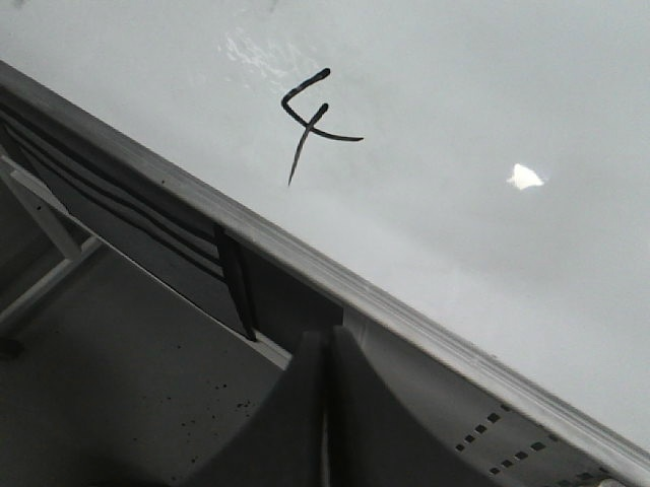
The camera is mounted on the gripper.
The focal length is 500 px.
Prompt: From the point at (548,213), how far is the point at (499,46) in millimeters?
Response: 86 millimetres.

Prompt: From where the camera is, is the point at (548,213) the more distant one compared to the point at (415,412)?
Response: No.

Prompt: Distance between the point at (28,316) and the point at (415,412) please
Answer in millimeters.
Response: 1034 millimetres.

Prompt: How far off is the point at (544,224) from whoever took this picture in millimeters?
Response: 252 millimetres.

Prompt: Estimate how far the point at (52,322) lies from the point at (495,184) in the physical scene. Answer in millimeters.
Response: 1204 millimetres.

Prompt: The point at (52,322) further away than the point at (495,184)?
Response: Yes.

